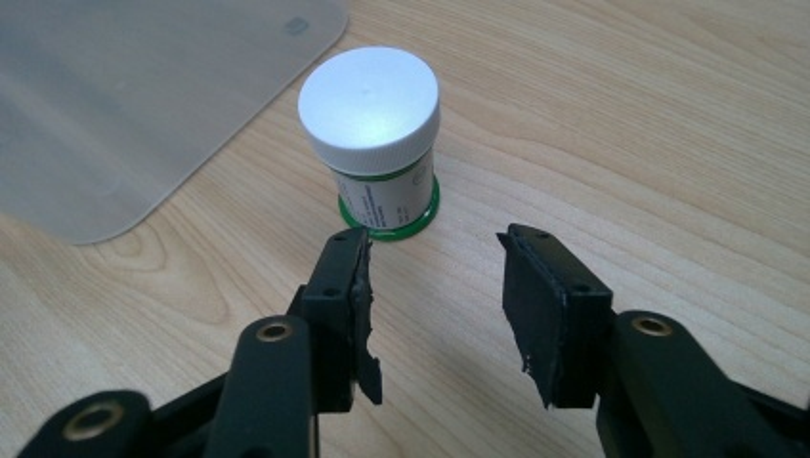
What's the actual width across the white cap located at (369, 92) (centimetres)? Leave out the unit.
4
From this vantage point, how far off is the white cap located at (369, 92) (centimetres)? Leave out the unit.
12
